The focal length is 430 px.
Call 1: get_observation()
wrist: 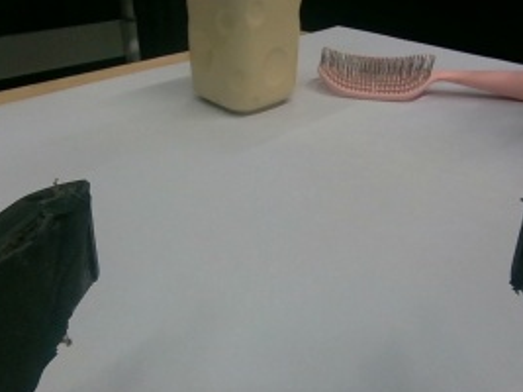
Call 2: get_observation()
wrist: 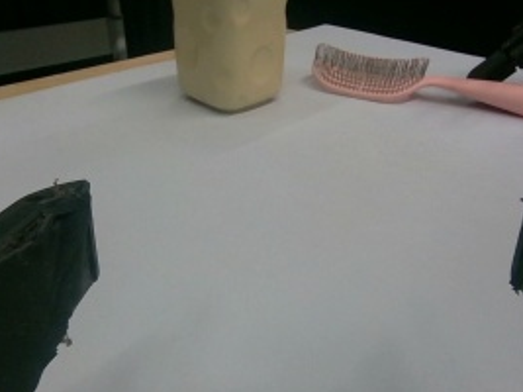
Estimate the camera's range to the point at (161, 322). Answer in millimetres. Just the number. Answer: 192
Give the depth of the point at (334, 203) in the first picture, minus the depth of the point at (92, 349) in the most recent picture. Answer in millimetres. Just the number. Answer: 98
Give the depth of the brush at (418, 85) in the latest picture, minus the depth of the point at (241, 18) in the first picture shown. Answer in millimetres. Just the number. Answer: 93
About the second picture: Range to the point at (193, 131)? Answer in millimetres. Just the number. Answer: 352
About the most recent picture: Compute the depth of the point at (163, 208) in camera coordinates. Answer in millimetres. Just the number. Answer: 263
